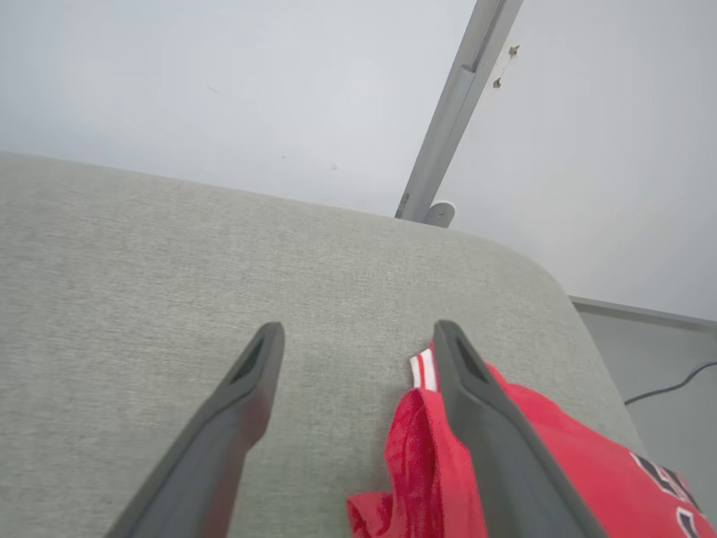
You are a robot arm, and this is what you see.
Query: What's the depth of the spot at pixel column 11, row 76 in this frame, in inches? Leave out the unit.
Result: 14.1
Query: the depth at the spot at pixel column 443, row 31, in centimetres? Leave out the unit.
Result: 39.9
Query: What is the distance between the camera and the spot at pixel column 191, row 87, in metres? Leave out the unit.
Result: 0.395
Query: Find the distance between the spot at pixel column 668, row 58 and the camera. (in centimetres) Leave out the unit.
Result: 49.3
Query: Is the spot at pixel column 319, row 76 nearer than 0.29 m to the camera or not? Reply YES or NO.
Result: NO.
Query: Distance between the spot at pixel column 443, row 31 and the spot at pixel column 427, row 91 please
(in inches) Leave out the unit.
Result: 2.5
